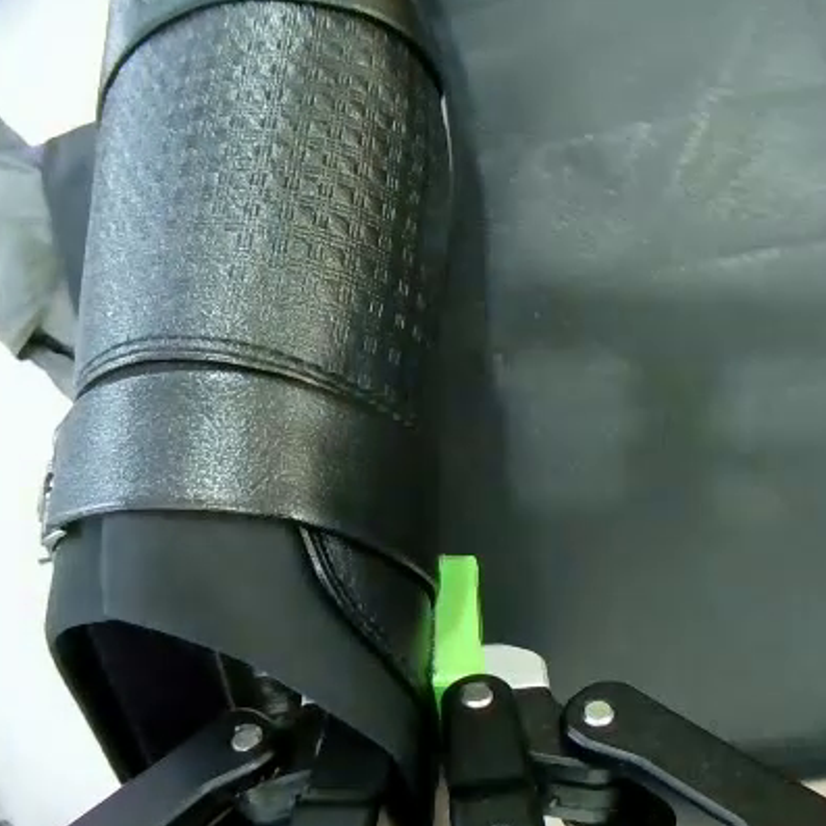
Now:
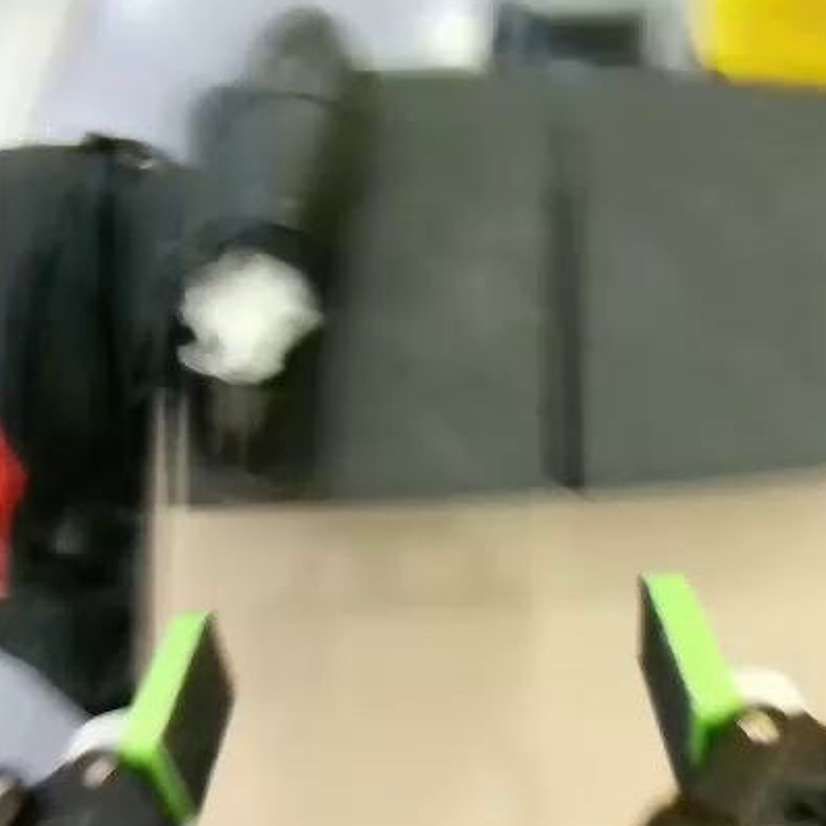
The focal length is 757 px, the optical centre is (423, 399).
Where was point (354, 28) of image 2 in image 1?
out of view
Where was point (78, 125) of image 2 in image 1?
hidden
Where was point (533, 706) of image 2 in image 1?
out of view
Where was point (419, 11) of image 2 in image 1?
out of view
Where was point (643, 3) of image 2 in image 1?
out of view
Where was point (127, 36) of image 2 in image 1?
out of view
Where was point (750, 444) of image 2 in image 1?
out of view
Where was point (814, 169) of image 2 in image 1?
out of view
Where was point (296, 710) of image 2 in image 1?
out of view
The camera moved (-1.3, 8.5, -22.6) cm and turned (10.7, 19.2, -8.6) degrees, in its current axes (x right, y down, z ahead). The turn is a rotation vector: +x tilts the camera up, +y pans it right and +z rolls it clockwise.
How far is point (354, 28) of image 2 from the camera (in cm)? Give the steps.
Match in image 1: out of view, so can't triangulate
Depth ≈ 174.1 cm
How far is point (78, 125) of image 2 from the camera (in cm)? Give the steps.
Match in image 1: hidden, so can't triangulate
Depth ≈ 170.1 cm
